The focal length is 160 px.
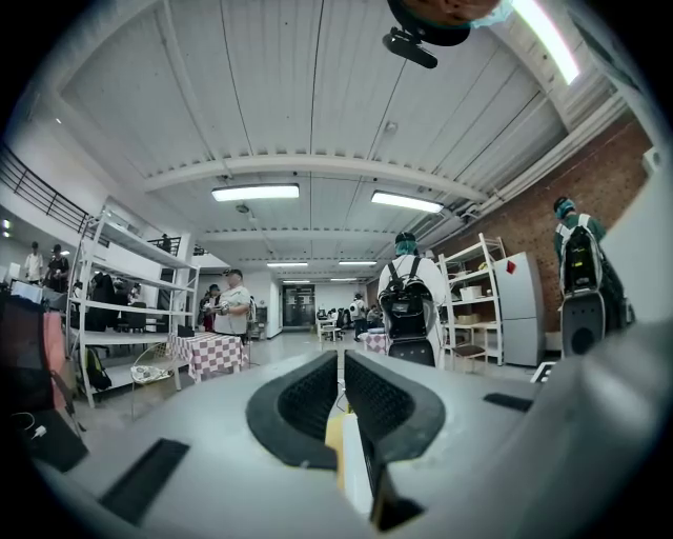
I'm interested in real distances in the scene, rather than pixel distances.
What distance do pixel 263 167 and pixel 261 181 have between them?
49.7 cm

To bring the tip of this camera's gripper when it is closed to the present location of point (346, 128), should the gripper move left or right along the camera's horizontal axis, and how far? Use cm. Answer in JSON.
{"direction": "right", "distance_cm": 7.3}

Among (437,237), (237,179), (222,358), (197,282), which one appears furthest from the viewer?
(437,237)

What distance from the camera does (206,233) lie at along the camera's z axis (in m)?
3.19

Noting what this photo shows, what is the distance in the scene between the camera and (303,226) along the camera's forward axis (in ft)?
11.36

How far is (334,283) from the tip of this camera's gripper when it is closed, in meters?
5.32

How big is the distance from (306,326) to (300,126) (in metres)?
5.36

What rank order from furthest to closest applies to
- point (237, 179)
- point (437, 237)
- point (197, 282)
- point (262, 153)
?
point (437, 237)
point (197, 282)
point (237, 179)
point (262, 153)

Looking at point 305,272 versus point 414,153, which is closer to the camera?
point 414,153

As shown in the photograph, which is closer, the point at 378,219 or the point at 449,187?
the point at 449,187

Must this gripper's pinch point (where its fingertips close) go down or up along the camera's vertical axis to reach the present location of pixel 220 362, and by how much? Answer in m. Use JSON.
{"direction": "down", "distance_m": 0.941}

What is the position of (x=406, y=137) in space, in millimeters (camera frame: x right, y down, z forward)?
(801, -1588, 1487)

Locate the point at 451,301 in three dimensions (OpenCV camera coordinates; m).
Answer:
(2.135, 0.595, 2.631)

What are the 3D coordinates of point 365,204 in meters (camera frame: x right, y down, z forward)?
(0.487, -1.220, 2.809)

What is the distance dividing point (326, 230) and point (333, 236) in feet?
0.75

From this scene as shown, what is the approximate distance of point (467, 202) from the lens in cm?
231.8

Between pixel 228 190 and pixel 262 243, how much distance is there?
2.42 metres

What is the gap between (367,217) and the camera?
10.597ft

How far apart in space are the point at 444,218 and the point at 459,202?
475 mm

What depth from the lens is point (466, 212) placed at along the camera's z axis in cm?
236.3

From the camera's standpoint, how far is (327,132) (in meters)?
1.44

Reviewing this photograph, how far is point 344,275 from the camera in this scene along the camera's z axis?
200.07 inches

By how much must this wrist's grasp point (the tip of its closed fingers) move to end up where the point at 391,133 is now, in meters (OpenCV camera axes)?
(0.594, -1.630, 1.333)

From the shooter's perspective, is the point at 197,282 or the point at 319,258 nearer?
the point at 197,282

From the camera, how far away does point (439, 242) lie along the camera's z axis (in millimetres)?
3669

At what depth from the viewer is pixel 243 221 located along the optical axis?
299.0 centimetres

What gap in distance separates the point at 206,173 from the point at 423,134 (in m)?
2.72
